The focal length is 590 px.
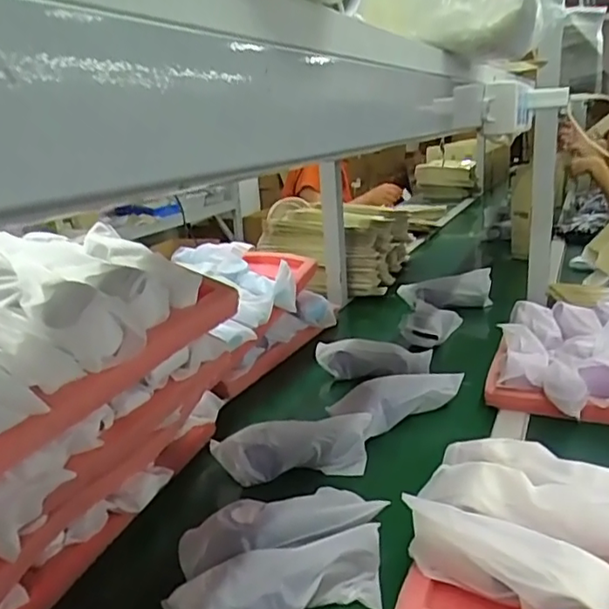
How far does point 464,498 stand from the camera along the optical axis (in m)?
0.553

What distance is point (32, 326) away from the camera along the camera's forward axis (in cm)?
52.4

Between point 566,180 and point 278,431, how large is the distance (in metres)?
2.200

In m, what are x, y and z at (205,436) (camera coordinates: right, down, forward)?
(-0.138, 0.185, 0.821)

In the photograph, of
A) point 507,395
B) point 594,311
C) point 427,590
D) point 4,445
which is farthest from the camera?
point 594,311

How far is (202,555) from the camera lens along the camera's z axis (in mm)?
545

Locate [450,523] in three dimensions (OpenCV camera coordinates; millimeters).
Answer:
(123, 184, 494)

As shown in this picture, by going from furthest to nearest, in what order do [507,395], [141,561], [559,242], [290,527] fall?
[559,242]
[507,395]
[141,561]
[290,527]

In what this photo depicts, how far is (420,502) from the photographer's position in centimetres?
51.3

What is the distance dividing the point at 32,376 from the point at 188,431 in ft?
1.088

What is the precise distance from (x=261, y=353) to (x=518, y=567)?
0.604 m

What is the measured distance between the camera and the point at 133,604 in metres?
0.678

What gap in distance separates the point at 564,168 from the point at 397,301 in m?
1.392

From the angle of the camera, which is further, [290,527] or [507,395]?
[507,395]

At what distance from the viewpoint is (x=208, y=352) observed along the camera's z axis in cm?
69.5

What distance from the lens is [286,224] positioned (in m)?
1.492

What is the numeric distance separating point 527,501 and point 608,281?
104.0cm

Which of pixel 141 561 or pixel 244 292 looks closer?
pixel 141 561

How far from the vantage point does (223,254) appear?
1.172 metres

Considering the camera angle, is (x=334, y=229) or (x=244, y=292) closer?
(x=244, y=292)

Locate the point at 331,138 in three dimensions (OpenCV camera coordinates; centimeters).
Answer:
(4.0, -24.9, 88.2)

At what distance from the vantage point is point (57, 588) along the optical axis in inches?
22.08

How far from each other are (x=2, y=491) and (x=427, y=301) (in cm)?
100.4
